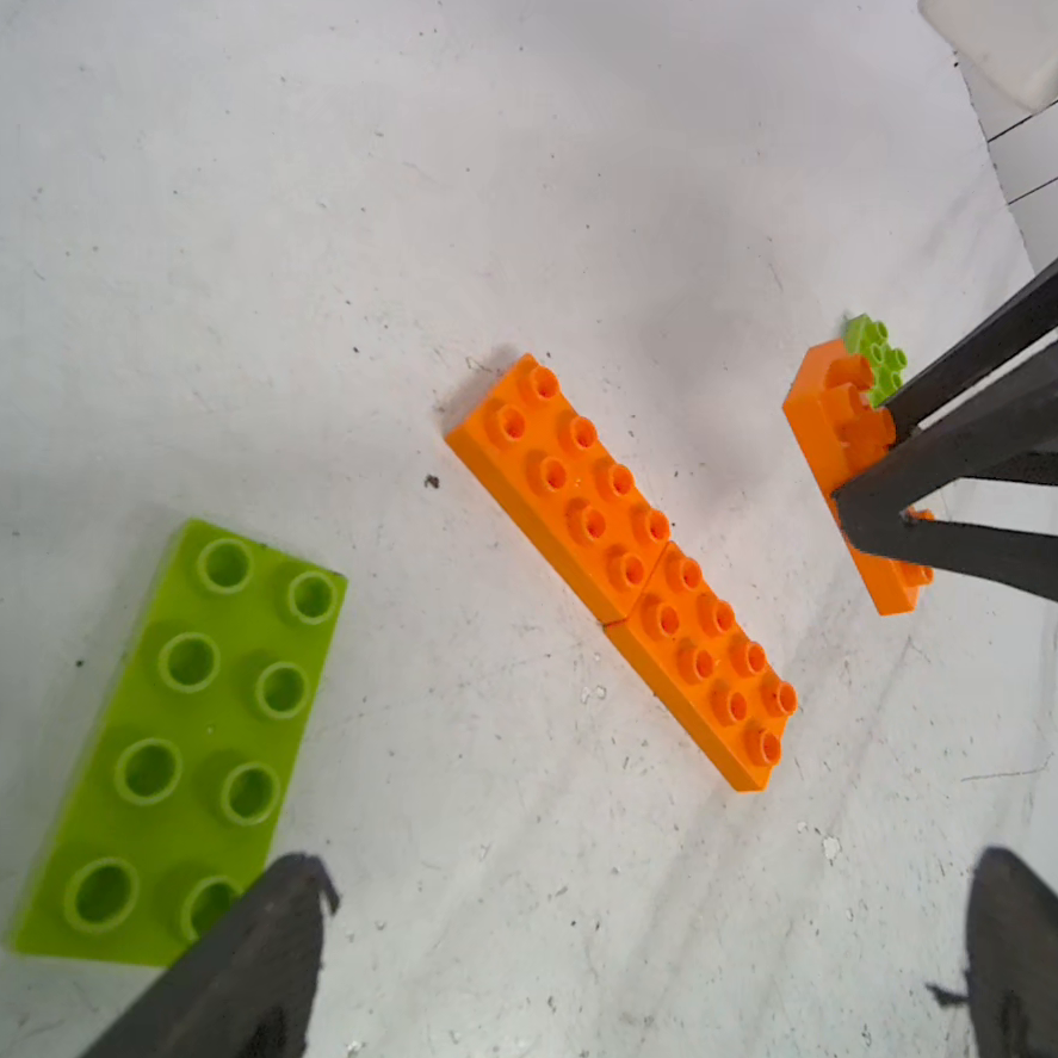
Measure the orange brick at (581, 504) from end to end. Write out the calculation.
Actual size ~ 6.1 cm
Edges: (489, 395), (645, 580)
Apparent size = sqrt((645 - 489)**2 + (580 - 395)**2) = 242 px
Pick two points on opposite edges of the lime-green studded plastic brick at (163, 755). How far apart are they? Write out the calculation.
Actual size ~ 3.0 cm
Edges: (99, 730), (279, 802)
Apparent size = sqrt((279 - 99)**2 + (802 - 730)**2) = 194 px
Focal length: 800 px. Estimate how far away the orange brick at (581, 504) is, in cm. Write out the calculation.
Depth = focal length * actual size / apparent size = 800 * 6.1 / 242 = 20.2 cm
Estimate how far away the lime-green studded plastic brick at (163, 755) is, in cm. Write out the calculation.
Depth = focal length * actual size / apparent size = 800 * 3.0 / 194 = 12.4 cm
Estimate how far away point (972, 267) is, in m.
0.517
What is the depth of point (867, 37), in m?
0.516
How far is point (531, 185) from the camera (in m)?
0.246
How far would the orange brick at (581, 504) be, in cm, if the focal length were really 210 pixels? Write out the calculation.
Depth = focal length * actual size / apparent size = 210 * 6.1 / 242 = 5.3 cm
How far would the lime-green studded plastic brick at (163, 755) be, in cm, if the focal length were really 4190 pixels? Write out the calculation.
Depth = focal length * actual size / apparent size = 4190 * 3.0 / 194 = 64.8 cm
